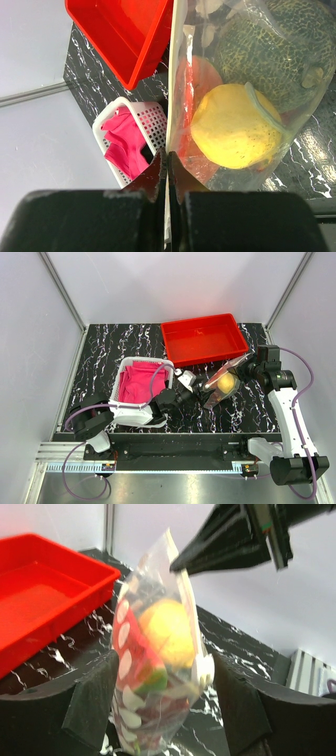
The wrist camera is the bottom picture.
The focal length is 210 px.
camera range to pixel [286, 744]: 63 mm
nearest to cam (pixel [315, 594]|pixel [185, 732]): pixel [185, 732]
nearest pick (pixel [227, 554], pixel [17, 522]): pixel [227, 554]
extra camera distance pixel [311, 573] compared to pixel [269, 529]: 317 mm
